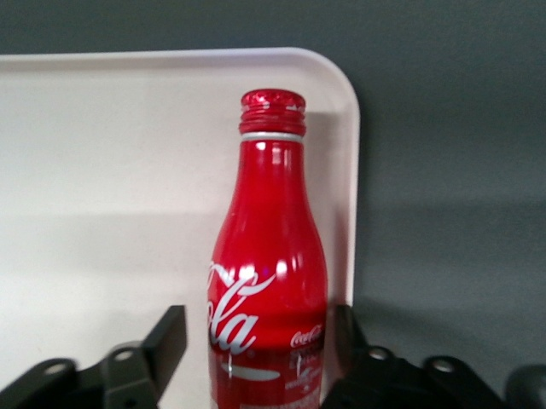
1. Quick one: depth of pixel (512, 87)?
Roughly 15.9 centimetres.
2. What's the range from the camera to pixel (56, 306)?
Roughly 19.2 centimetres.
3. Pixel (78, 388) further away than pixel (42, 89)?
No.
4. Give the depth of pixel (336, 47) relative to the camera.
Roughly 16.8 centimetres.
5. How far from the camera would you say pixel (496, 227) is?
Roughly 16.3 centimetres.
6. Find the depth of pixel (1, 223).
Roughly 19.3 centimetres.
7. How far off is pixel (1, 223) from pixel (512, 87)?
Roughly 28.9 centimetres.
